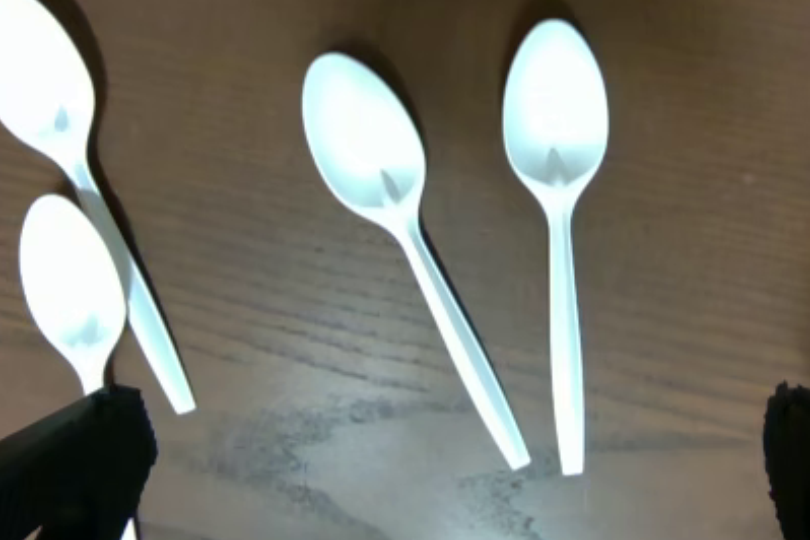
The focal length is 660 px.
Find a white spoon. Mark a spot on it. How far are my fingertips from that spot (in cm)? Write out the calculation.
Where the fingertips would meet: at (443, 423), depth: about 9.5 cm
White spoon: at (68, 268), depth: about 23.6 cm
Ahead = object depth - fingertip depth = 23.6 - 9.5 = 14.1 cm
Right of the fingertips: about -13.7 cm
Down from the fingertips: about -0.5 cm
Distance = sqrt(ahead^2 + right^2 + down^2) = sqrt(14.1^2 + (-13.7)^2 + (-0.5)^2) = 19.7 cm
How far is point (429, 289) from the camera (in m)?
0.245
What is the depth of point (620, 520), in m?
0.252
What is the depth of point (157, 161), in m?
0.244
